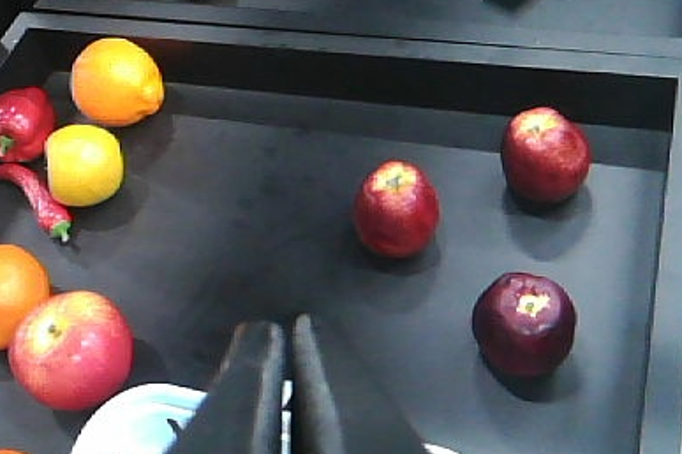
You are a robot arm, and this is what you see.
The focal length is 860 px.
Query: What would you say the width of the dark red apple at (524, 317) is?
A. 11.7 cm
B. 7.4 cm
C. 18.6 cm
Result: B.
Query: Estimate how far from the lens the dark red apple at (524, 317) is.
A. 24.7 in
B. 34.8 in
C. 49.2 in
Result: A.
